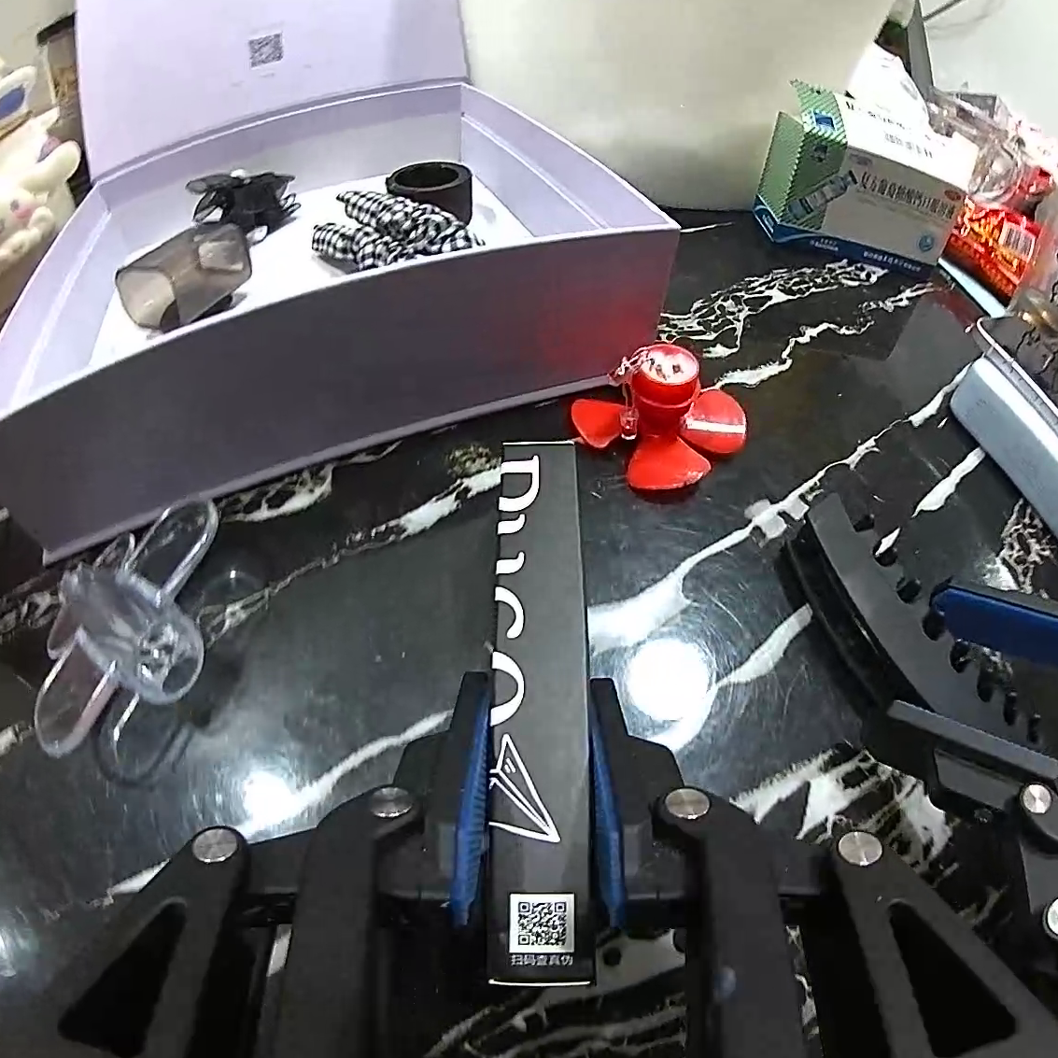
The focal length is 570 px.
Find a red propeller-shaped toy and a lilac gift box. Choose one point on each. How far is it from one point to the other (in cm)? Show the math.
Red propeller-shaped toy: at (667, 412), depth ≈ 15.7 cm
Lilac gift box: at (527, 319), depth ≈ 15.4 cm
Difference in the image plane ≈ 4.8 cm
Depth difference = 15.7 - 15.4 = 0.3 cm
Straight-line distance = sqrt(difference in the image plane^2 + depth difference^2) = sqrt(4.8^2 + 0.3^2) = 4.8 cm
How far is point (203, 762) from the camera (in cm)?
11.6
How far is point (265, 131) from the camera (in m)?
0.228
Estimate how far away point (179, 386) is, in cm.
12.3
